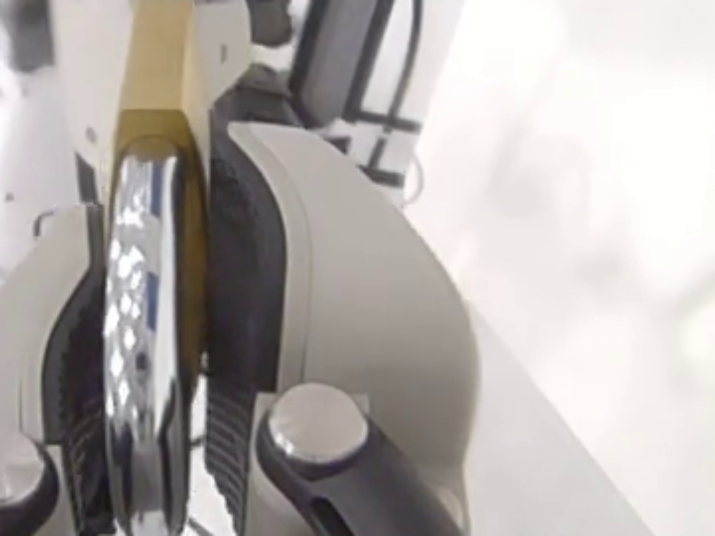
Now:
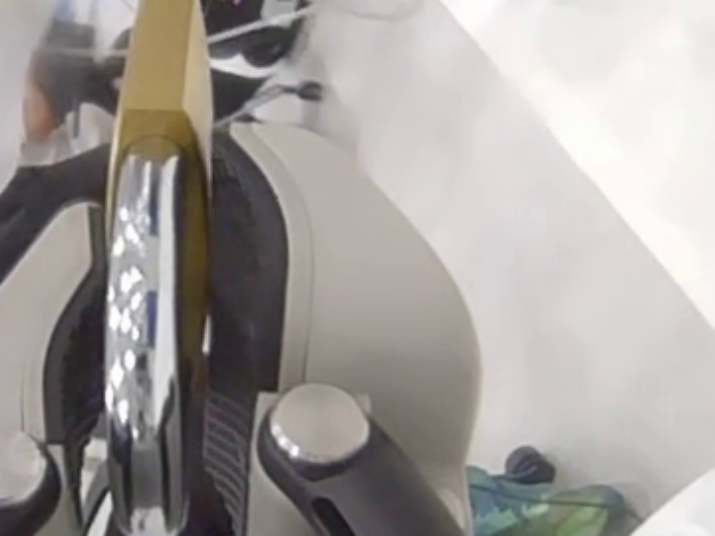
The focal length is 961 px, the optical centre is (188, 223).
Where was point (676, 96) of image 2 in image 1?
[638, 350]
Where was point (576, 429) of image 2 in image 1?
out of view
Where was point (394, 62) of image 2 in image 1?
hidden
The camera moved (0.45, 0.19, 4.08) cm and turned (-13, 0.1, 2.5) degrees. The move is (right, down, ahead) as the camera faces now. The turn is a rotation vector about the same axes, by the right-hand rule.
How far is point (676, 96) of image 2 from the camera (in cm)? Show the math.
Same point in image 1: (638, 350)
Lens distortion: small
With the camera's turn undone = (638, 350) rotated by (13, -0.1, -2.5) degrees = (635, 111)
Disparity in x = 635 - 676 = -41 px
Pixels from centre = 635 - 188 = 447 px
Depth = (focal length * move right - pixels from centre * move ahead) / disparity = (961 * 0.45 - 447 * 4.08) / (-41) = (432.45 - 1823.76) / (-41) = -1391.31 / (-41) = 33.9 cm
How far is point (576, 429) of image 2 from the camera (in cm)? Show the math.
Same point in image 1: out of view, so can't triangulate
Depth by eye ~ 136.2 cm
